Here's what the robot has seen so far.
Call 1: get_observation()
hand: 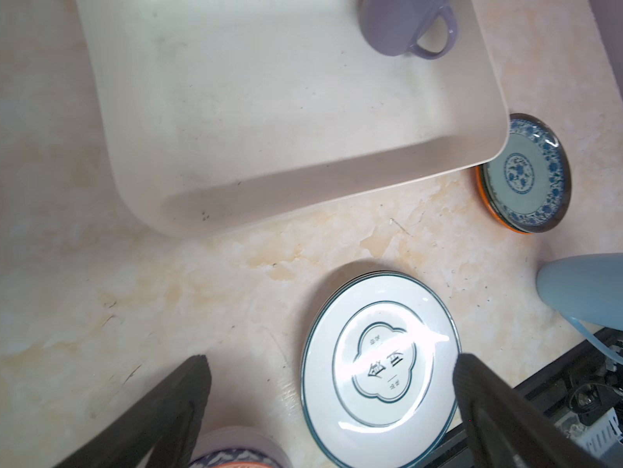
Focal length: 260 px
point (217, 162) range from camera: 10.5 inches
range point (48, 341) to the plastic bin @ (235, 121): 9.4 inches
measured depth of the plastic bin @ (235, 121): 10.8 inches
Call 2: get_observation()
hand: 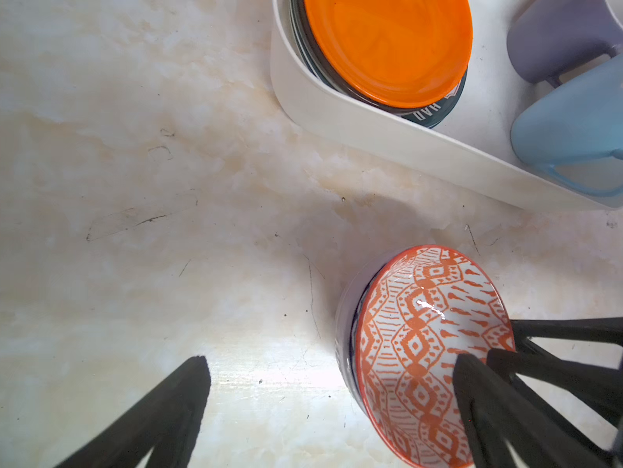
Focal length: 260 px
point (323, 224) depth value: 8.8 inches
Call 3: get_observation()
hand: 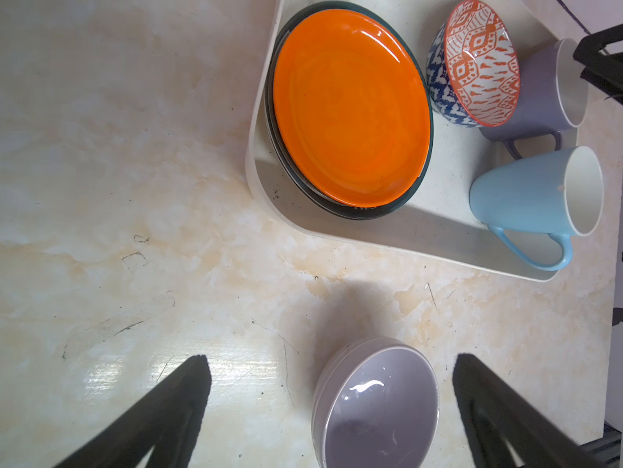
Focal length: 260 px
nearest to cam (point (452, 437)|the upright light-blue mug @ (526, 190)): The upright light-blue mug @ (526, 190)
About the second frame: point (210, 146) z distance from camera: 7.9 inches
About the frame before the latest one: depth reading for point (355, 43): 8.0 inches
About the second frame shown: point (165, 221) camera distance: 7.5 inches
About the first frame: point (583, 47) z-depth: 16.5 inches
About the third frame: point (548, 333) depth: 16.1 inches
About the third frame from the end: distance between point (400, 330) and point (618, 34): 27.1 inches
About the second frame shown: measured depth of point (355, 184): 9.2 inches
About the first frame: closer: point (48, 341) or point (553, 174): Point (48, 341)
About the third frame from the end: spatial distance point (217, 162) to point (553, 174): 17.6 inches
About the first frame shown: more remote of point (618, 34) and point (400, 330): Point (618, 34)
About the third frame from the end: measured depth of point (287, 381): 10.5 inches
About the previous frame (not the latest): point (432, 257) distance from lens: 7.2 inches
